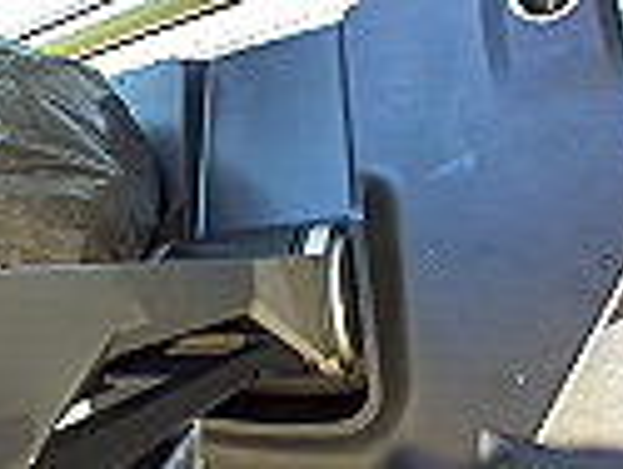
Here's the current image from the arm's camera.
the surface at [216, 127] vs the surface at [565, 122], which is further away the surface at [216, 127]
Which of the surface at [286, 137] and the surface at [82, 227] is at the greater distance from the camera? the surface at [286, 137]
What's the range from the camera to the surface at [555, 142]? 376mm
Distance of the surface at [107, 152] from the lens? 343mm
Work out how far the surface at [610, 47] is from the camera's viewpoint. 371mm
